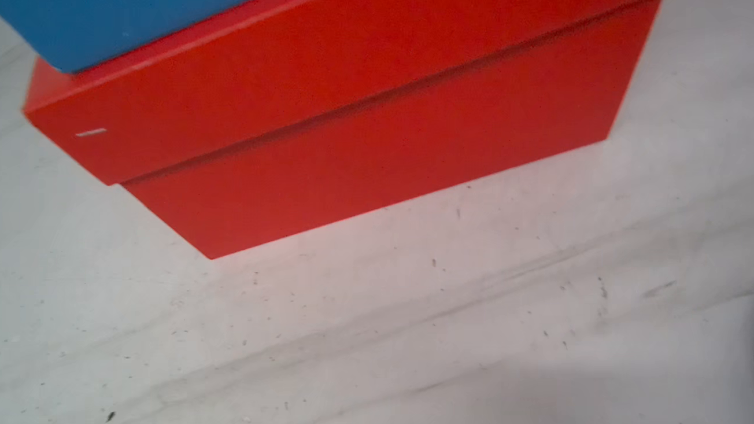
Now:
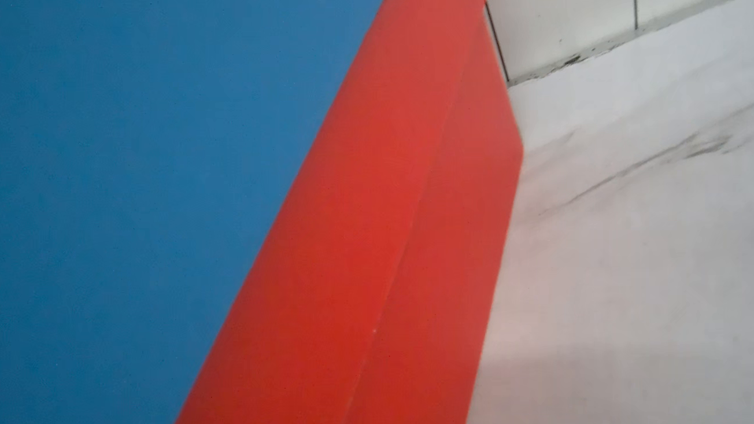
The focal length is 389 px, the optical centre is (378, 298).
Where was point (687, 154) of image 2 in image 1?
out of view
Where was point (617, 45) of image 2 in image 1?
out of view
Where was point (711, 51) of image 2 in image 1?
out of view
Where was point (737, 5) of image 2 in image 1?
out of view
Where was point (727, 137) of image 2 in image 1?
out of view
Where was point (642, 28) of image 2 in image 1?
out of view
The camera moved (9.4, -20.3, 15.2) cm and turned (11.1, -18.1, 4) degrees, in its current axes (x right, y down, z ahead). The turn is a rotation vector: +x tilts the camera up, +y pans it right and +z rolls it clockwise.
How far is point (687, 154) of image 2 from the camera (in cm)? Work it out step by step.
In image 1: out of view, so can't triangulate
Depth by eye ≈ 16.8 cm
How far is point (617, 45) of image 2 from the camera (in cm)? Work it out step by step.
In image 1: out of view, so can't triangulate
Depth by eye ≈ 22.8 cm
